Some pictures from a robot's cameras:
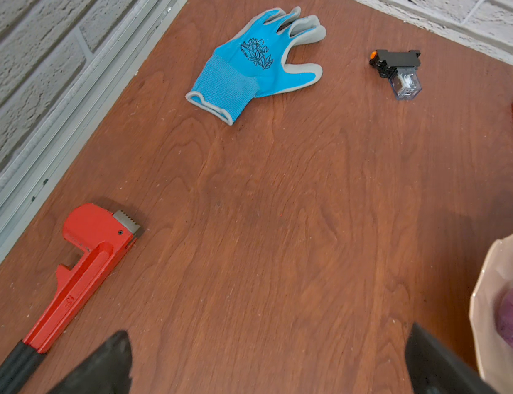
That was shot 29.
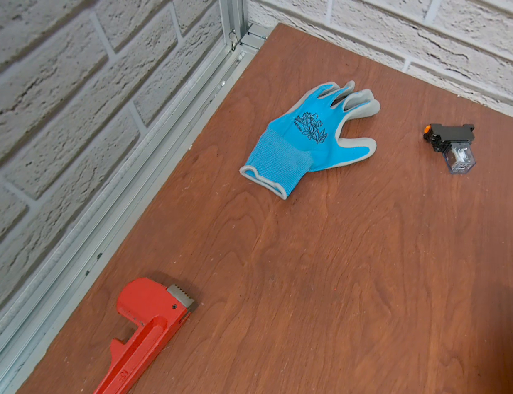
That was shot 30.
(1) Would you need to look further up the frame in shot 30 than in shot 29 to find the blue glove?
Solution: No
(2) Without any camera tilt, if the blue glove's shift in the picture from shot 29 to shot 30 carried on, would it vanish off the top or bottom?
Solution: Bottom
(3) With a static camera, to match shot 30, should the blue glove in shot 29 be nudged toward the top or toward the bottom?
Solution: Toward the bottom
